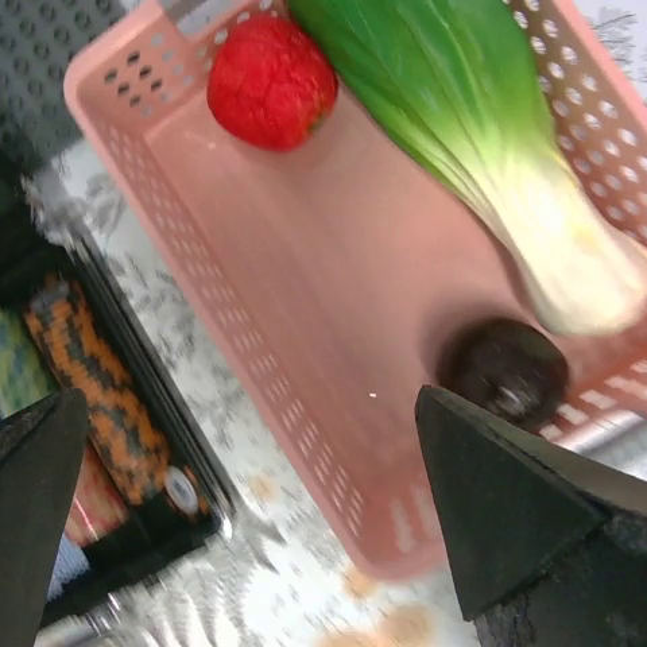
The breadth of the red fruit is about 62 mm.
